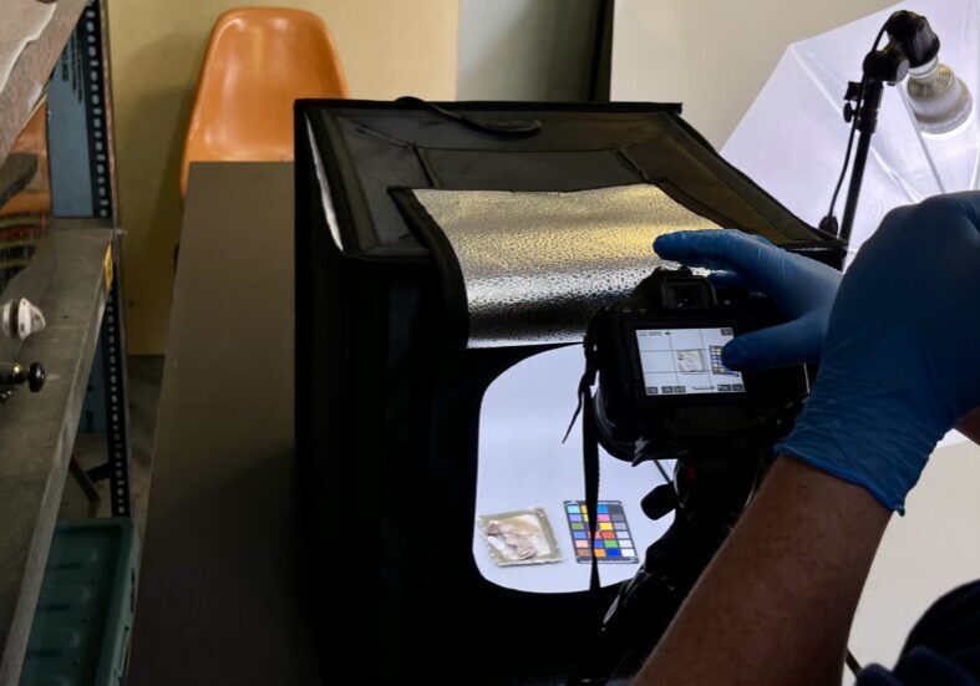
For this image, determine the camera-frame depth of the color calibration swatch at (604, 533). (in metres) 1.777 metres
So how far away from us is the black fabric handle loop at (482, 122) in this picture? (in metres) 1.840 metres
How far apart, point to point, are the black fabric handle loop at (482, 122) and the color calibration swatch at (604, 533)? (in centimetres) 49.1 centimetres
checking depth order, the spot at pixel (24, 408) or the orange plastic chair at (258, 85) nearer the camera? The spot at pixel (24, 408)
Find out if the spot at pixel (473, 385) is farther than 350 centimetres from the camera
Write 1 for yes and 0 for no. 0
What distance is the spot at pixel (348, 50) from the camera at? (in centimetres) 422.6 centimetres
